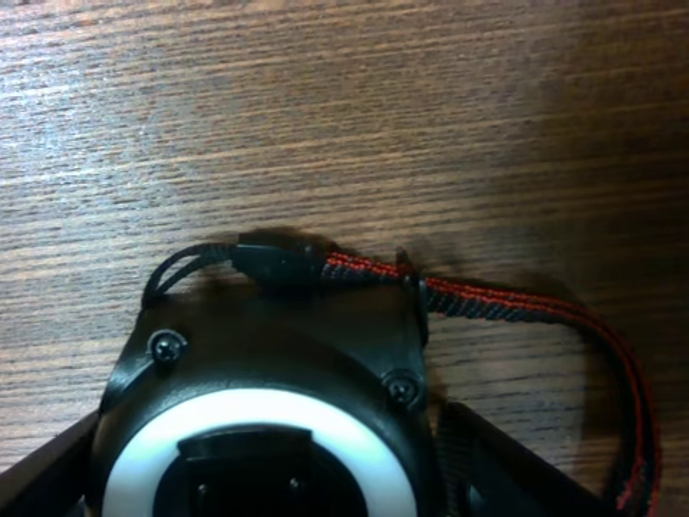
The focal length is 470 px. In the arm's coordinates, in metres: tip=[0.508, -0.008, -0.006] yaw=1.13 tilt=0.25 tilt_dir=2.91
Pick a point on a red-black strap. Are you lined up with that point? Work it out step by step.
Red-black strap: at (517, 300)
Where the gripper would land: (284, 412)
Error right in the picture ≈ 0.044 m
Error up in the picture ≈ 0.028 m
Picture right, in the arm's axes = (cos(yaw), sin(yaw)) = (cos(1.13), sin(1.13)) = (0.427, 0.904)
Picture up, in the arm's axes = (-sin(yaw), cos(yaw)) = (-0.904, 0.427)
Move = error right × picture right + error up × picture up = 0.044 × (0.427, 0.904) + 0.028 × (-0.904, 0.427) = (-0.007, 0.052) m
Target = tip + move = (0.508, -0.008) + (-0.007, 0.052) = (0.501, 0.044) m
Distance to move = √((-0.007)² + 0.052²) = 0.052 m
Lined up (within 0.02 m)? 0.052 ≥ 0.02, so no
